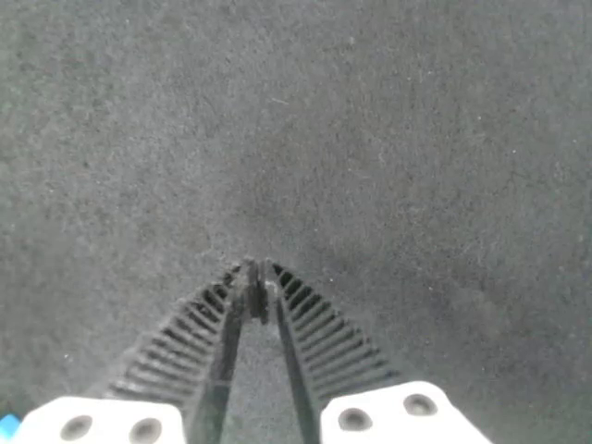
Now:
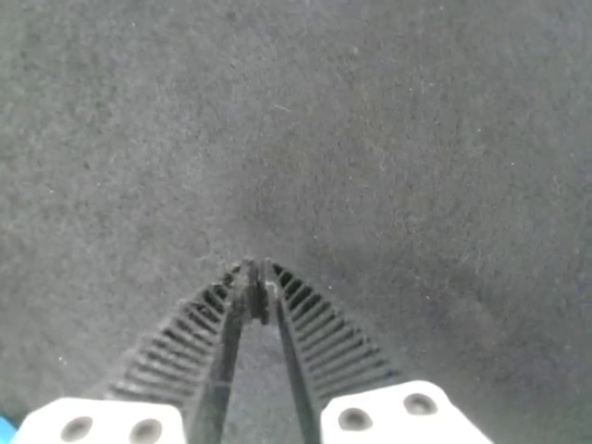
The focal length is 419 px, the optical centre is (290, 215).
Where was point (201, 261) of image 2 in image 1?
[202, 256]
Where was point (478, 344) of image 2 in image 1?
[482, 334]
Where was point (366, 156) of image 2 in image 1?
[365, 148]
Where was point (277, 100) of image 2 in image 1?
[273, 93]
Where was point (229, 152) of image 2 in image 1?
[227, 146]
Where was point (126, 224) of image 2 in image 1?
[126, 221]
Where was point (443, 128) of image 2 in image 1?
[442, 116]
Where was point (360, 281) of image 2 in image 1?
[361, 273]
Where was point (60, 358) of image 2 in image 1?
[66, 355]
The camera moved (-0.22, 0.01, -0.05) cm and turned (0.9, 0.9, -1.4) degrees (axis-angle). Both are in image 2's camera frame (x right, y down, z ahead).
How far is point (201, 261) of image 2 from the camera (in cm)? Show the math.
Same point in image 1: (202, 256)
Lens distortion: small
With the camera's turn undone = (202, 256) rotated by (-0.9, -0.9, 1.4) degrees = (194, 261)
Parallax in x = 194 - 201 = -7 px, too small to triangulate
Estimated depth ~ 14.2 cm
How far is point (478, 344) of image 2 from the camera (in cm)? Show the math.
Same point in image 1: (482, 334)
Lens distortion: small
With the camera's turn undone = (482, 334) rotated by (-0.9, -0.9, 1.4) degrees = (472, 345)
Parallax in x = 472 - 478 = -6 px, too small to triangulate
Estimated depth ~ 14.5 cm
